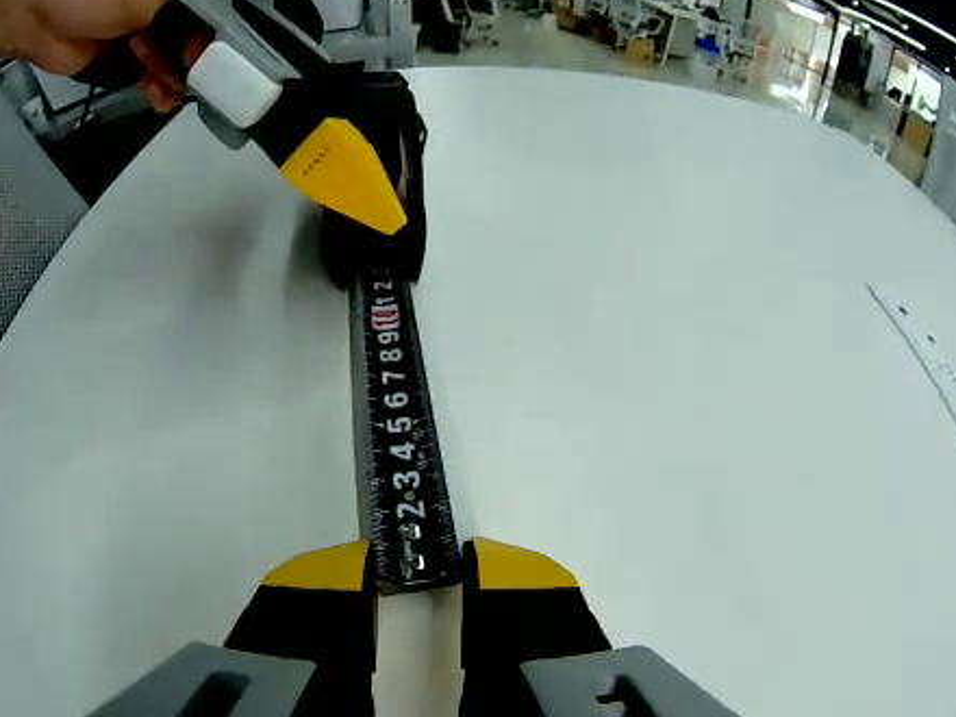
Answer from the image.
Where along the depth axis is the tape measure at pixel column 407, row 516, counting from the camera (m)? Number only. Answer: 0.115
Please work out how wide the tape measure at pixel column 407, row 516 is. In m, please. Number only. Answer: 0.024
